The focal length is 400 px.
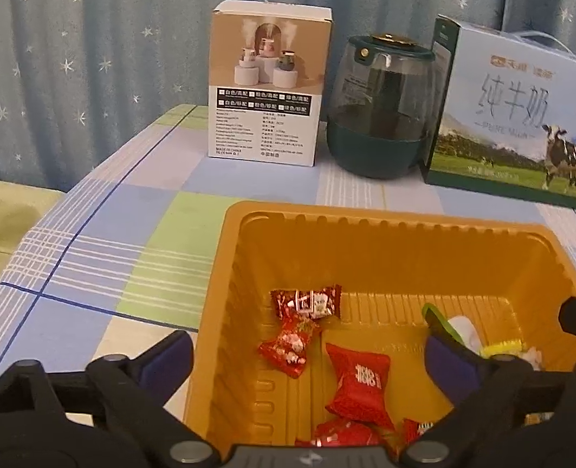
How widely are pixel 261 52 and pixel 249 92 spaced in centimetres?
5.1

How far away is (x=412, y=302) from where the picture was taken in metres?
0.32

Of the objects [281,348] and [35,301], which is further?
[35,301]

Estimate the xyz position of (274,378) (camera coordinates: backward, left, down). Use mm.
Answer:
(-261, 10, 98)

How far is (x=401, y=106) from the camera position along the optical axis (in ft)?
1.43

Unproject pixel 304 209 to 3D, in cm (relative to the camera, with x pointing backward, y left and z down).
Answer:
(-30.1, -1.2, -1.8)

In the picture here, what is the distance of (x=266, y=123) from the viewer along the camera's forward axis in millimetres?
472

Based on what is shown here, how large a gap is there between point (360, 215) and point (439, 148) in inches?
8.96

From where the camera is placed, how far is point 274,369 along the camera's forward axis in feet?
0.88

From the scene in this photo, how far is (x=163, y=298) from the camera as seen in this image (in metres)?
0.31

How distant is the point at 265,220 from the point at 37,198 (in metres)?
0.67

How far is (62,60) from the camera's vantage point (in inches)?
25.91

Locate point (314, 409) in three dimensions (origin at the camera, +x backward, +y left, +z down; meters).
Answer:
(-0.244, -0.016, 0.113)

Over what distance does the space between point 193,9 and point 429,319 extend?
61.1 centimetres

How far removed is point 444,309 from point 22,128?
38.56 inches

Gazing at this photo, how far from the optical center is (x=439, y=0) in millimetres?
484

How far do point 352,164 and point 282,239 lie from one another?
21.4 centimetres

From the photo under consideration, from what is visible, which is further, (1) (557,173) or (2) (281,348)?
(1) (557,173)

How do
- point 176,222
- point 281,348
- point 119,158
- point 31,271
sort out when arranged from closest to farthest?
point 281,348 → point 31,271 → point 176,222 → point 119,158

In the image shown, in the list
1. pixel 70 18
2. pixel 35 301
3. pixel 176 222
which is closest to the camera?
pixel 35 301

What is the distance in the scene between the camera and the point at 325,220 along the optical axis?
0.975ft

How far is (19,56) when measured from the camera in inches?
27.93
